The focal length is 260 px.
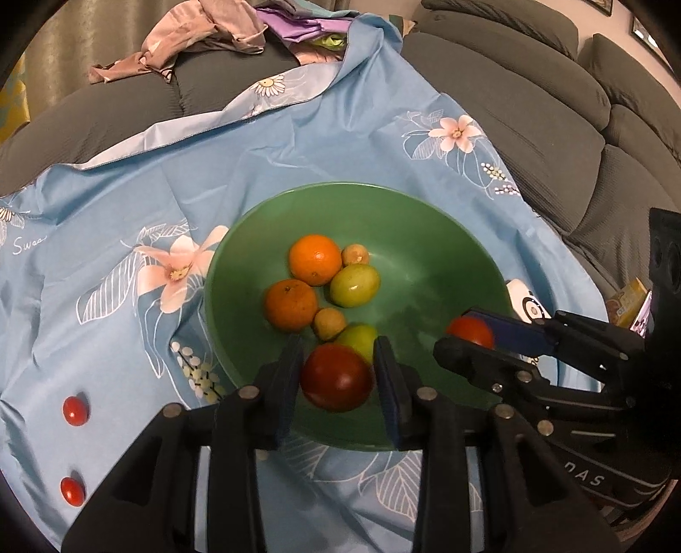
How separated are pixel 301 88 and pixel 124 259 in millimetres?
438

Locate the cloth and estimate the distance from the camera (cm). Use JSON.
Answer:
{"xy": [128, 204], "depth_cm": 27.2}

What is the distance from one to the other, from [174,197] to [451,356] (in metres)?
0.349

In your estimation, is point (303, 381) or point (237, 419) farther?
point (303, 381)

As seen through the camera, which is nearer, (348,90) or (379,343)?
(379,343)

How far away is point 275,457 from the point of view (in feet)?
0.478

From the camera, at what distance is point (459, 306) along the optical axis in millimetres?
216

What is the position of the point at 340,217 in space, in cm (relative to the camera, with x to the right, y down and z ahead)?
(-0.1, -5.6, 23.7)

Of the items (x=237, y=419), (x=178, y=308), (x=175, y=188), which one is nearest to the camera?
(x=237, y=419)

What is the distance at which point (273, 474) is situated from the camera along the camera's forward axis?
5.40 inches

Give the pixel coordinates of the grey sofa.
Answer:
(532, 98)

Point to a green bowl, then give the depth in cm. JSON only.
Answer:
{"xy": [341, 185], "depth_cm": 21.9}

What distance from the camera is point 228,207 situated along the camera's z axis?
266 millimetres

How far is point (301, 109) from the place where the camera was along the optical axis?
0.419m

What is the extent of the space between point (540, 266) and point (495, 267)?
19.5 cm

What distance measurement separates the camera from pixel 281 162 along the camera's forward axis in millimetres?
357

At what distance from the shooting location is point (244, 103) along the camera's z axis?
37.3 cm

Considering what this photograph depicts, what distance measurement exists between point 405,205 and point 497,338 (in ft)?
0.475

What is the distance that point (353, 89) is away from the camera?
468mm

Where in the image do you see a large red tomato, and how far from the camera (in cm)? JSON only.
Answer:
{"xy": [336, 377], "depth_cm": 9.6}

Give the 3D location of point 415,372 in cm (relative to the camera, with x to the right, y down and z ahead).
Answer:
(2.8, 3.5, 9.0)
